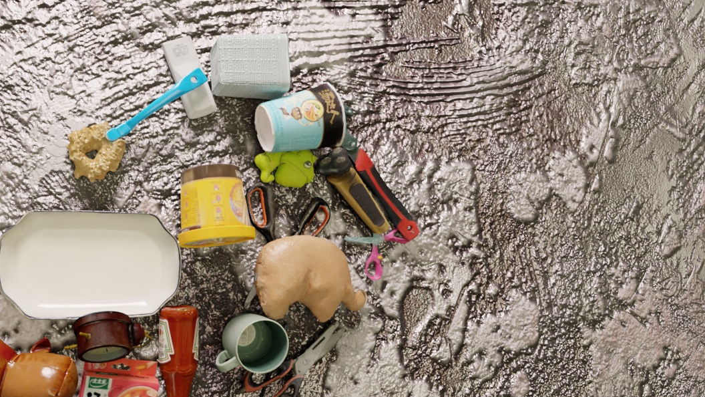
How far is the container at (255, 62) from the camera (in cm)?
97.5
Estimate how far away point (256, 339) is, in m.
0.922
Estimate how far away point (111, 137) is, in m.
0.911
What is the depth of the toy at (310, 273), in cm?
100.7
